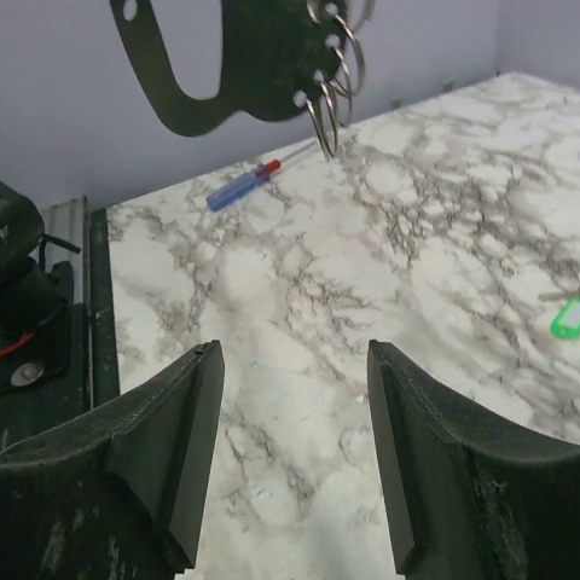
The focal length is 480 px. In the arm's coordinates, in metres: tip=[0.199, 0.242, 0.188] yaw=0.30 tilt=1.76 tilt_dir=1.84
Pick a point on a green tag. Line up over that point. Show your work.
Green tag: at (579, 311)
Where the gripper would land: (356, 576)
Offset right in the picture: about 0.191 m
Offset up in the picture: about 0.175 m
Picture right, in the arm's axes = (cos(yaw), sin(yaw)) = (cos(0.30), sin(0.30)) = (0.955, 0.296)
Picture up, in the arm's axes = (-sin(yaw), cos(yaw)) = (-0.296, 0.955)
Move = offset right * picture right + offset up * picture up = 0.191 * (0.955, 0.296) + 0.175 * (-0.296, 0.955) = (0.131, 0.224) m
Goal = tip + move = (0.199, 0.242) + (0.131, 0.224) = (0.330, 0.466) m
Distance to move = sqrt(0.131^2 + 0.224^2) = 0.259 m
Lined up to begin with (within 0.02 m)? 0.259 >= 0.02, so no
